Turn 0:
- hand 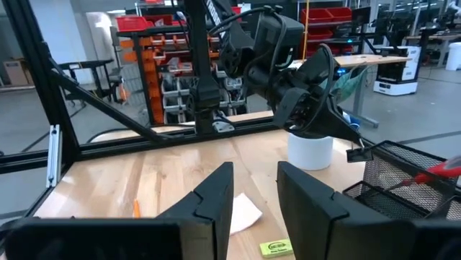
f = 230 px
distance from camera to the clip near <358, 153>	37 cm.
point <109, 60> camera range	417 cm.
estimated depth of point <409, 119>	286 cm.
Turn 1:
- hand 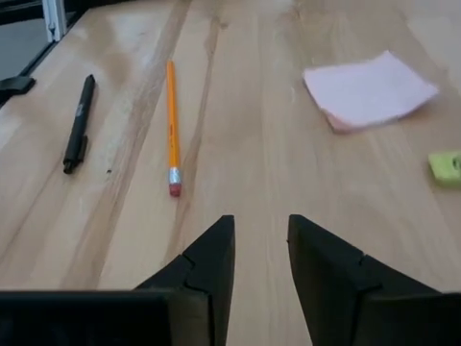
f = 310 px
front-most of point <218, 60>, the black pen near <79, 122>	The black pen near <79, 122>.
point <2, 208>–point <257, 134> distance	20 cm.
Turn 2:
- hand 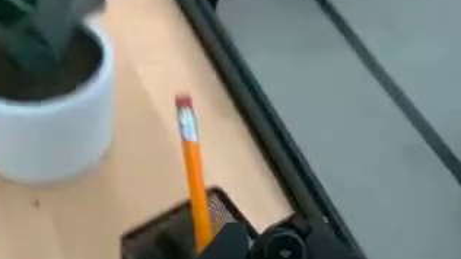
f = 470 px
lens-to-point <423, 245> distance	136 cm.
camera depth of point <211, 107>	39 cm.
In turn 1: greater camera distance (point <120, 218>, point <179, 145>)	Point <179, 145>.
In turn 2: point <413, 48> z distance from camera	200 cm.
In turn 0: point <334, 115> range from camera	33 cm.
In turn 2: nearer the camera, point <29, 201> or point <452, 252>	Point <29, 201>.
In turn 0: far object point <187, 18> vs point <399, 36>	Point <399, 36>.
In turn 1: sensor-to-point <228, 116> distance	25 cm.
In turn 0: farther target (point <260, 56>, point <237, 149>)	Point <237, 149>.
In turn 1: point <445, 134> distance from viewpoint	20 cm.
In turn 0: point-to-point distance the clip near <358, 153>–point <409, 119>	322 cm.
